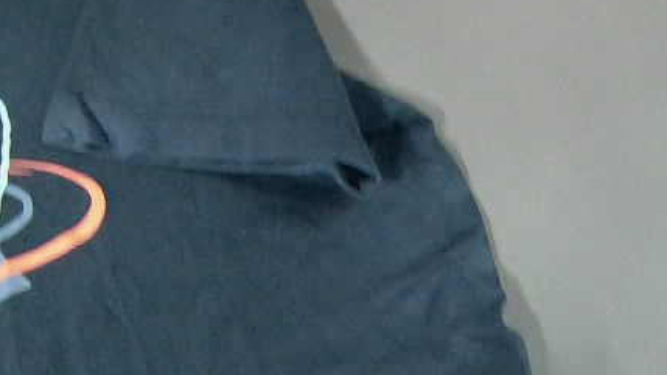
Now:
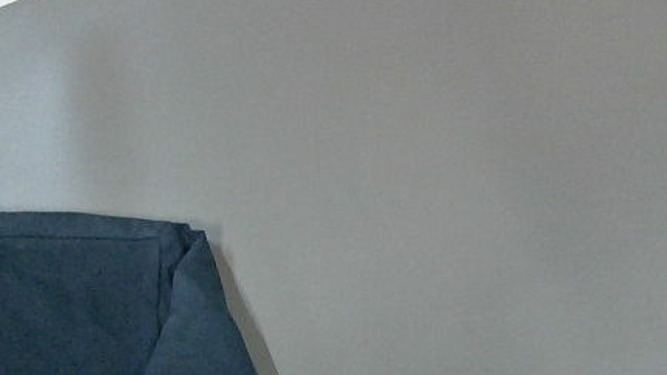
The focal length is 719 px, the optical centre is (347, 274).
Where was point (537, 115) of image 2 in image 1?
out of view
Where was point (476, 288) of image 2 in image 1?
out of view
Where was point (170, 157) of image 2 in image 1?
out of view
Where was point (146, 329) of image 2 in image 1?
out of view
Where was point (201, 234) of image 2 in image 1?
out of view
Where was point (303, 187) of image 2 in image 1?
out of view
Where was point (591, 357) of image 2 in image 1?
out of view
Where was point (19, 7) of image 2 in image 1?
out of view
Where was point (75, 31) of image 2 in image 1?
out of view
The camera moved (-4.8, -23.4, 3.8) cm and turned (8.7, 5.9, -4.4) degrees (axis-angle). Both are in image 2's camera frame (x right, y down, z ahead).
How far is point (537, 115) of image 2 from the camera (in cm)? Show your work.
Same point in image 1: out of view, so can't triangulate
Depth: about 37.2 cm
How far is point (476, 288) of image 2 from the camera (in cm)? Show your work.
Same point in image 1: out of view, so can't triangulate
Depth: about 34.9 cm
